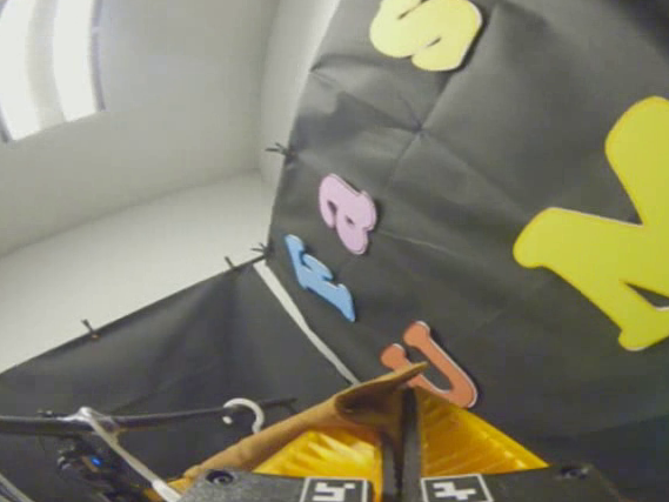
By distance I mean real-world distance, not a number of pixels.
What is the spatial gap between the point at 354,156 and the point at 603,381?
68.6cm

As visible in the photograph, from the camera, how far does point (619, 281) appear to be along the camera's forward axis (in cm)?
36.6

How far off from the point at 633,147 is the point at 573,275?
24.0 cm

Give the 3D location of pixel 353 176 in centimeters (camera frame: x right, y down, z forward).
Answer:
(3.6, -17.7, 73.7)

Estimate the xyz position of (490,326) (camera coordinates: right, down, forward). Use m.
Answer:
(0.287, 0.157, 0.603)

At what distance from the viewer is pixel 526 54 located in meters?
0.335

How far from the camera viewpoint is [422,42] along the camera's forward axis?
461 millimetres

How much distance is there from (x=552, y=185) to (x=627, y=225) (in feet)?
0.399

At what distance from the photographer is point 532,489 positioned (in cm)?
5.2

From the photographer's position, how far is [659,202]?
275mm

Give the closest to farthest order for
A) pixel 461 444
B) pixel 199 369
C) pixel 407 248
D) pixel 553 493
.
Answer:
pixel 553 493
pixel 461 444
pixel 407 248
pixel 199 369

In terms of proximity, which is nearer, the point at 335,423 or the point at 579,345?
the point at 335,423

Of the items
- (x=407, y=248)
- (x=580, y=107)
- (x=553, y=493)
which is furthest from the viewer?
(x=407, y=248)

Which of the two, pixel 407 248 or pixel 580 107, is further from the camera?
pixel 407 248

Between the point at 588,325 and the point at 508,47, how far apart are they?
1.595 feet

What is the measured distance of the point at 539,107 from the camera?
1.193ft

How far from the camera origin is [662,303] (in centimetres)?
31.3

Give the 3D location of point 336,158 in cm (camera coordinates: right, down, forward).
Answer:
(0.0, -23.2, 76.2)

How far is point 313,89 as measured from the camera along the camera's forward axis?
0.756 meters

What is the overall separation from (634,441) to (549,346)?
0.311m

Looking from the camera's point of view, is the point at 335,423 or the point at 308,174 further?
the point at 308,174

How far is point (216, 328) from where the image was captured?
1262mm

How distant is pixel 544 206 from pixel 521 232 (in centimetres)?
6.8
